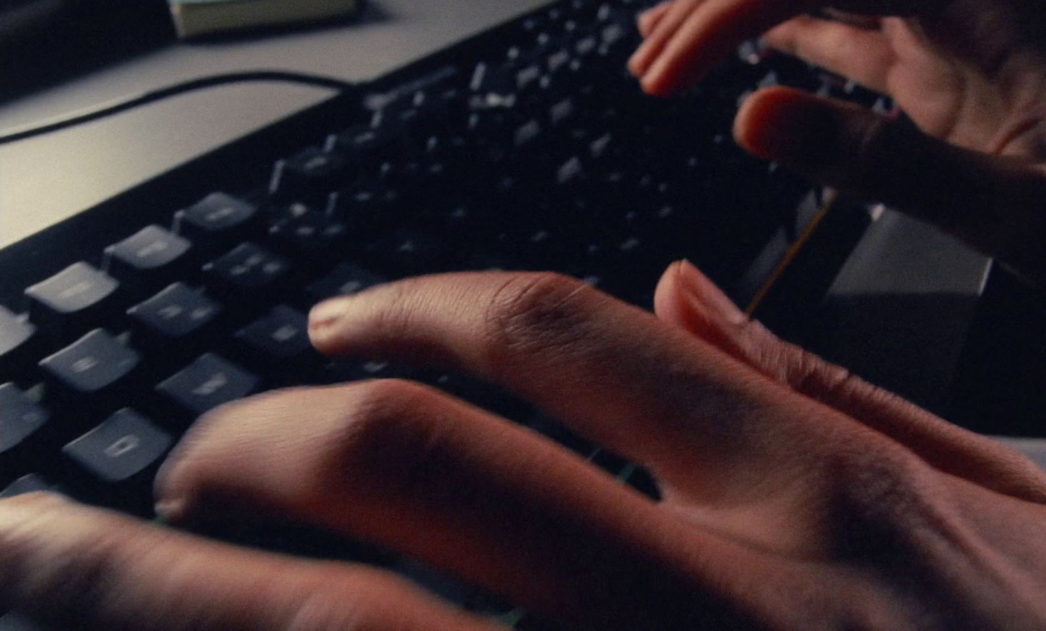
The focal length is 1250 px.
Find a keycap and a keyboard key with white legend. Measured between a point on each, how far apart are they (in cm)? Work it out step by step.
Keycap: at (119, 446), depth ~ 16.9 cm
Keyboard key with white legend: at (208, 385), depth ~ 17.8 cm
Difference in the image plane ~ 1.2 cm
Depth difference = 17.8 - 16.9 = 0.9 cm
Straight-line distance = sqrt(difference in the image plane**2 + depth difference**2) = sqrt(1.2**2 + 0.9**2) = 1.5 cm
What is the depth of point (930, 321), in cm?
25.7
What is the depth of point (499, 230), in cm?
22.3
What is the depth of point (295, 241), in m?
0.206
